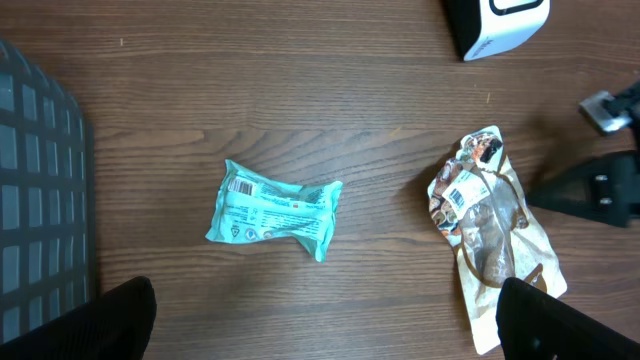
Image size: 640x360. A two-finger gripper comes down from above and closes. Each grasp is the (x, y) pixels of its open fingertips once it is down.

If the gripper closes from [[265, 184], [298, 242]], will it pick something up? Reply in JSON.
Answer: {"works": false, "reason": "too_narrow"}

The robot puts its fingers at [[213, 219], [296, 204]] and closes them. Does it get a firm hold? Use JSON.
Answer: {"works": false, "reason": "too_narrow"}

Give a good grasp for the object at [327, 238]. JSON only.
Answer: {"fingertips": [[266, 250], [281, 173]]}

